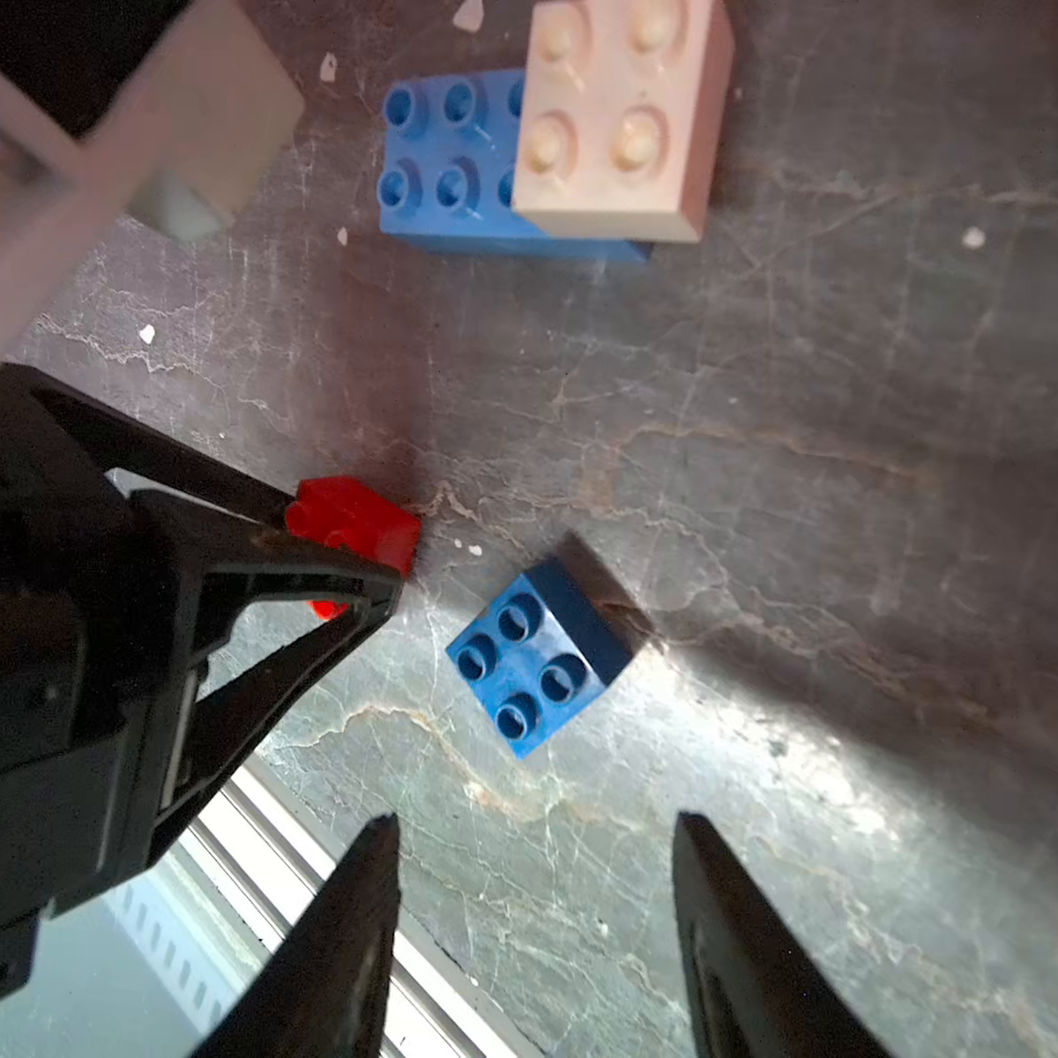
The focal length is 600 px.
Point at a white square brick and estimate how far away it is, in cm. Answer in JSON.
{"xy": [629, 63], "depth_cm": 9.6}
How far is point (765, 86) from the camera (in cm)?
12.2
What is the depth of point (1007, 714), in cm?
11.6
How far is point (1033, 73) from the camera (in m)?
0.103
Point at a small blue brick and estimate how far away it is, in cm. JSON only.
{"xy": [540, 655], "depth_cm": 14.0}
